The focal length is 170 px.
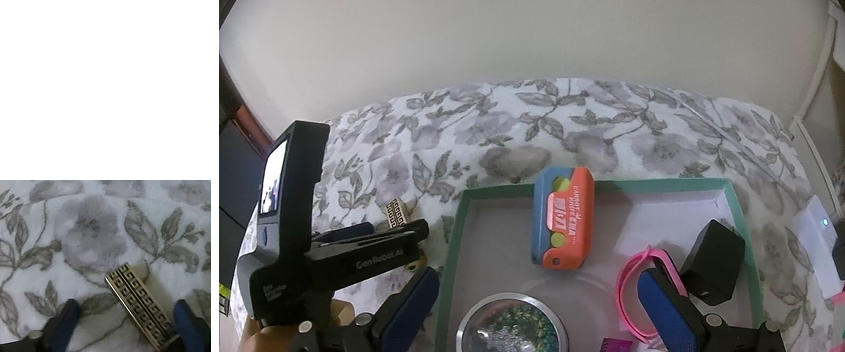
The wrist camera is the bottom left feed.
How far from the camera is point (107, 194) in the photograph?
16.1cm

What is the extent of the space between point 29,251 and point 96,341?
9.7 centimetres

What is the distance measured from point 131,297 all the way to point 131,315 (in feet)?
0.043

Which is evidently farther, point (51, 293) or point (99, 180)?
point (99, 180)

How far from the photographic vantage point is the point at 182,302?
0.103 m

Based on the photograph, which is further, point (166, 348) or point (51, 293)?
point (51, 293)

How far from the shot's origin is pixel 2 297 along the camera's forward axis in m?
0.128

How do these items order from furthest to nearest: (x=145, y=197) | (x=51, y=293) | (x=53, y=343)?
(x=145, y=197) > (x=51, y=293) > (x=53, y=343)

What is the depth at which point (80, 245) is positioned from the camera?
0.141m

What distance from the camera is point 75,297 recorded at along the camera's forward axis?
0.126 metres

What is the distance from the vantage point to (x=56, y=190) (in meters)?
0.169

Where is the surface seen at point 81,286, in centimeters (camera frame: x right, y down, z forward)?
(-1.9, 1.6, 12.9)

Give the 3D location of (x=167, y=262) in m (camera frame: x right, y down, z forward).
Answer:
(0.051, -0.002, 0.131)

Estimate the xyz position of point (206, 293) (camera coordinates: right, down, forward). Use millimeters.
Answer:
(84, 24, 119)

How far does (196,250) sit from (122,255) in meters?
0.068

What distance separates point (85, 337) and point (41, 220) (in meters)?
0.113

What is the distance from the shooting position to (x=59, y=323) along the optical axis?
0.090 m

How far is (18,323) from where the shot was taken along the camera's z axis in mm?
120

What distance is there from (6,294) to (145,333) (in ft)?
0.397

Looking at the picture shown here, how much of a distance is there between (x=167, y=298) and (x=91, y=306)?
0.059 metres

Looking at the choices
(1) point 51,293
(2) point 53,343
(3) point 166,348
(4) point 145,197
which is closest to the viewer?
(2) point 53,343

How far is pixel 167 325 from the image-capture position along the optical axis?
110 millimetres

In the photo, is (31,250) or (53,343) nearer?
(53,343)
